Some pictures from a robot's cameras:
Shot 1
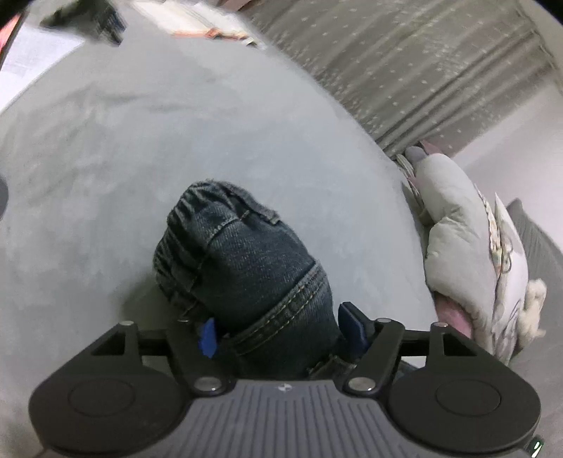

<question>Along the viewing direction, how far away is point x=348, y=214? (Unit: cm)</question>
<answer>56.6 centimetres</answer>
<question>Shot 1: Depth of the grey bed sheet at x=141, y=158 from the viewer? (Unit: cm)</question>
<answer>26.8 centimetres</answer>
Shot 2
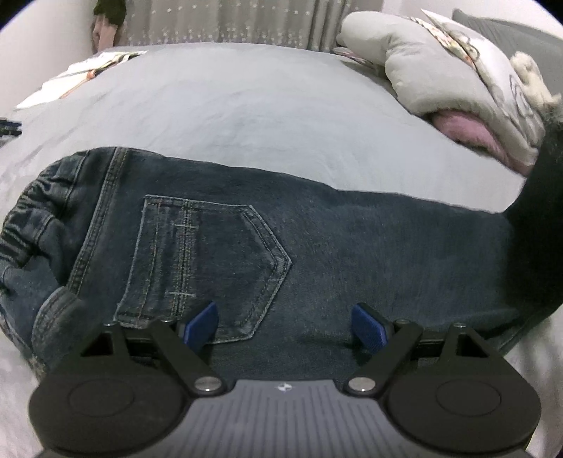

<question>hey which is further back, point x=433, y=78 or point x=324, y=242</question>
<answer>point x=433, y=78</answer>
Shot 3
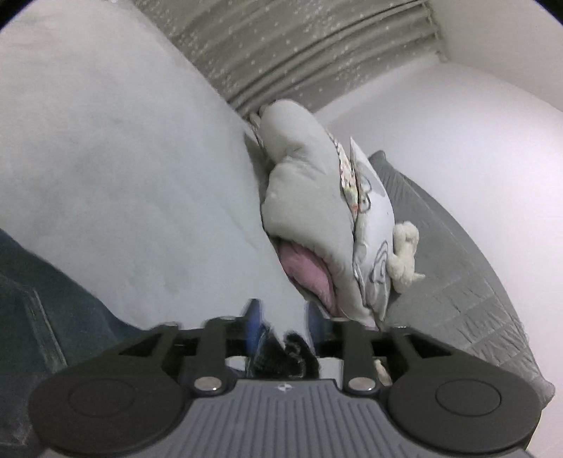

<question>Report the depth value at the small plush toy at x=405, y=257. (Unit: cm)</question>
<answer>91.1 centimetres</answer>
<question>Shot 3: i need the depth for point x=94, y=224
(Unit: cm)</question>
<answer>23.0 centimetres</answer>
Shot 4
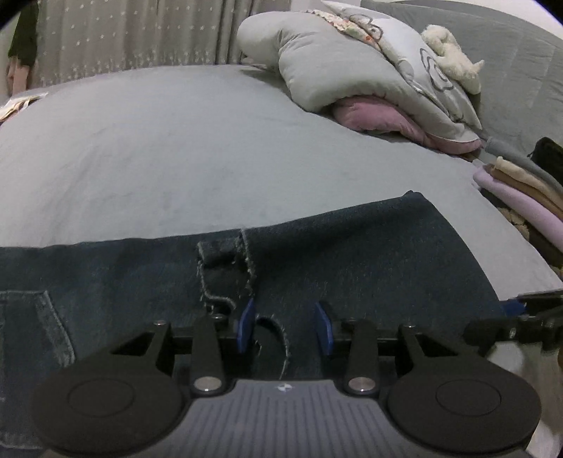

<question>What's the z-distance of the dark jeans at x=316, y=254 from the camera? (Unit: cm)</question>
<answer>17.8 centimetres</answer>
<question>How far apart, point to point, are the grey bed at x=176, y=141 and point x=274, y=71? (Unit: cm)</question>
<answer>91.0 centimetres</answer>
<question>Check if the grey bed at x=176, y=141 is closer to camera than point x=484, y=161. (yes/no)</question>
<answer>yes</answer>
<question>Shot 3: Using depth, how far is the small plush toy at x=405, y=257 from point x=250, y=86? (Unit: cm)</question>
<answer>195.0 centimetres</answer>
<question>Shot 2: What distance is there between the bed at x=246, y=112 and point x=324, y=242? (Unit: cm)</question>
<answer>30.5 centimetres</answer>
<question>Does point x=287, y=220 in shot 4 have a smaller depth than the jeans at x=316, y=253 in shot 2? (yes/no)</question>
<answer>no</answer>
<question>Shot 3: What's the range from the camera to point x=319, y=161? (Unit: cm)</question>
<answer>78.2 centimetres</answer>
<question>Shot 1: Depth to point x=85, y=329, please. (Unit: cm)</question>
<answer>15.2 centimetres</answer>
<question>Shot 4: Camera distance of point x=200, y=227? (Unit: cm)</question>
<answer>23.3 centimetres</answer>
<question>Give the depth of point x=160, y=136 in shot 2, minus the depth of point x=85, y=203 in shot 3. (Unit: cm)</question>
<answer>8.8 centimetres</answer>
